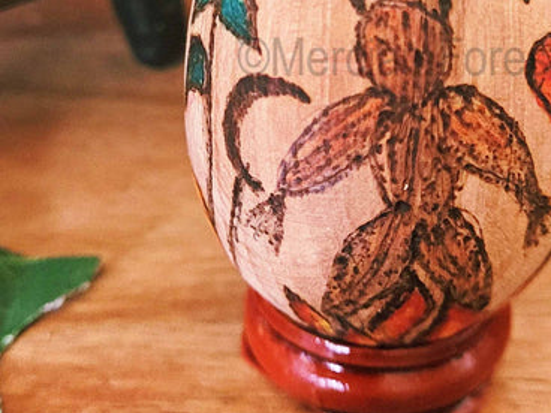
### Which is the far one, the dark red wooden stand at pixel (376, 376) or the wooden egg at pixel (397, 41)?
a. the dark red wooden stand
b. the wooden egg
a

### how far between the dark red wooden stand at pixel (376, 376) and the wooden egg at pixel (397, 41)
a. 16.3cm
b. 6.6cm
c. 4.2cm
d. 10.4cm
c

